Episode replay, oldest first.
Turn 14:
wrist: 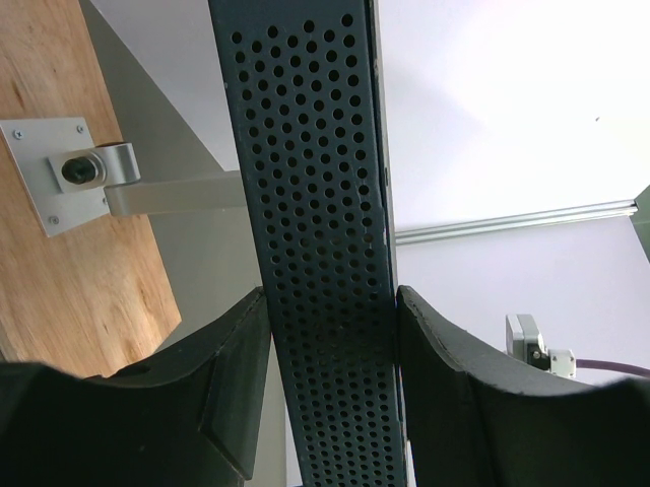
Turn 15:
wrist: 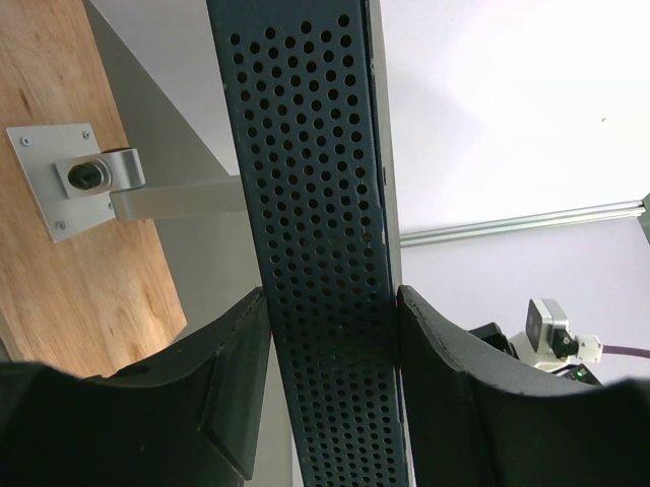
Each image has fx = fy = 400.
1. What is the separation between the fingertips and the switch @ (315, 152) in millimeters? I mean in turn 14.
57 mm
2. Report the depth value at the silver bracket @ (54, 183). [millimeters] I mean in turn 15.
354 mm
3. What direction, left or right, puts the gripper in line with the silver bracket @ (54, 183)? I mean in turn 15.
Left
